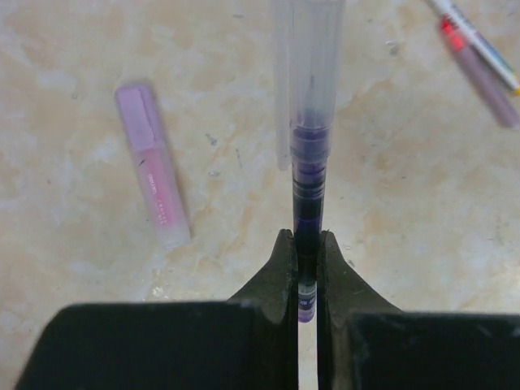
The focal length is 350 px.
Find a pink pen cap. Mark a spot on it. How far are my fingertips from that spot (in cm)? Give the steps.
Where the fingertips would meet: pixel (310, 240), depth ≈ 14.9 cm
Pink pen cap: pixel (153, 167), depth ≈ 24.4 cm
Ahead = object depth - fingertip depth = 24.4 - 14.9 = 9.5 cm
Right of the fingertips ≈ -10.9 cm
Down from the fingertips ≈ -3.8 cm
Total distance = √(ahead² + right² + down²) = √(9.5² + (-10.9)² + (-3.8)²) = 14.9 cm
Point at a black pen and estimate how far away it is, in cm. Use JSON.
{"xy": [307, 195], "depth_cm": 10.4}
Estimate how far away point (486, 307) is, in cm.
30.3
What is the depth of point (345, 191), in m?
0.276
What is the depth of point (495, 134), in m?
0.285
